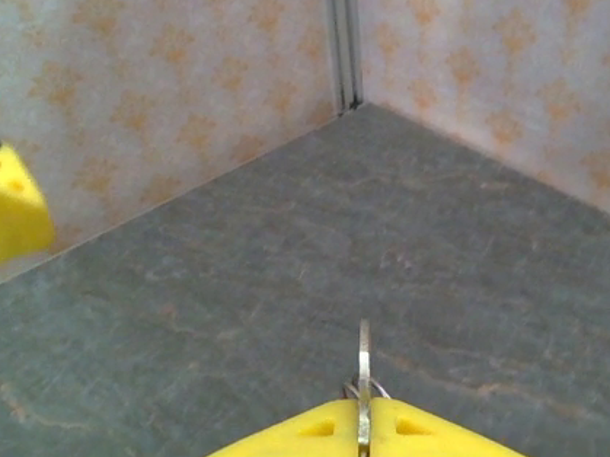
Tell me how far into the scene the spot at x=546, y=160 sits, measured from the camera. About 66.8 cm
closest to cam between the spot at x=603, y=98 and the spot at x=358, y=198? The spot at x=603, y=98
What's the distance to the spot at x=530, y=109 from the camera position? About 65.6 cm
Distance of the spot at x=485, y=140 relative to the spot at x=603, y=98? About 18.5 cm
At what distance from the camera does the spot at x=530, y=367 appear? About 47.2 cm
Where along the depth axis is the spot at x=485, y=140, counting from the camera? About 73.8 cm
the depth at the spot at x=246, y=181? About 74.7 cm
